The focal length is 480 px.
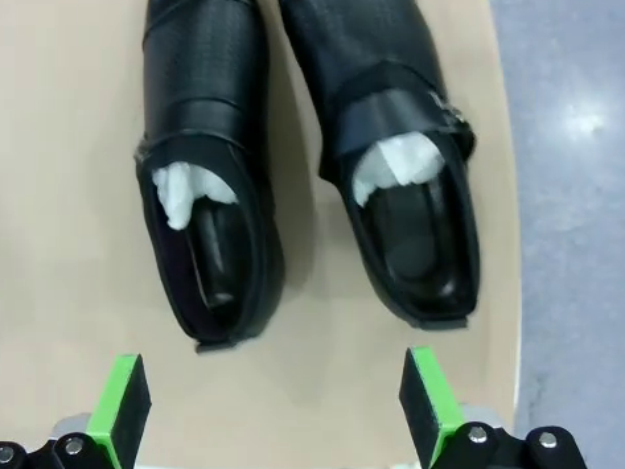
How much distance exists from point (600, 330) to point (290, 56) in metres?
1.37

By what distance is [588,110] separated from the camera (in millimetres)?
1139

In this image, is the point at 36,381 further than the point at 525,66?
No

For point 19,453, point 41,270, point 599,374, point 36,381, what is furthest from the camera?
point 599,374

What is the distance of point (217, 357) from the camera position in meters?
0.36

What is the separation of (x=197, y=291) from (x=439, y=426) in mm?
209

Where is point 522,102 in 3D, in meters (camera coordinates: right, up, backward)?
(0.565, 0.346, -1.162)

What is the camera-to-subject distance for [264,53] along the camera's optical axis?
28.5 cm

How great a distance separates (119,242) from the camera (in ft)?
1.15

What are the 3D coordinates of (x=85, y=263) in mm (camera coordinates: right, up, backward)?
(-184, -24, -358)

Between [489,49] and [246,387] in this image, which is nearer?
[489,49]

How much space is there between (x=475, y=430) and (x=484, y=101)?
0.856ft

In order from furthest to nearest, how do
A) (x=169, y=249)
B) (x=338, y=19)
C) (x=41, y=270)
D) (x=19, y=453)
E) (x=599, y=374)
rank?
(x=599, y=374) > (x=41, y=270) > (x=169, y=249) > (x=338, y=19) > (x=19, y=453)

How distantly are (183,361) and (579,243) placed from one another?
121.4 cm

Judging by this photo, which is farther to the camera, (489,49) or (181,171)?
(489,49)

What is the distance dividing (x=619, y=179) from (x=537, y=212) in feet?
0.92

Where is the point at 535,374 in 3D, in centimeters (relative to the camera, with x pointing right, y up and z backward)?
(68.6, -42.3, -131.2)

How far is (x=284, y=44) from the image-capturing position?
0.31 metres

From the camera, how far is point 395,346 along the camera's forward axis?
1.145ft

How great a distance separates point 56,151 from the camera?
1.112 feet

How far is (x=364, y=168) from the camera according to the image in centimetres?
23.6

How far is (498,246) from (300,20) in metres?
0.20

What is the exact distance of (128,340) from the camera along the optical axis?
0.37m
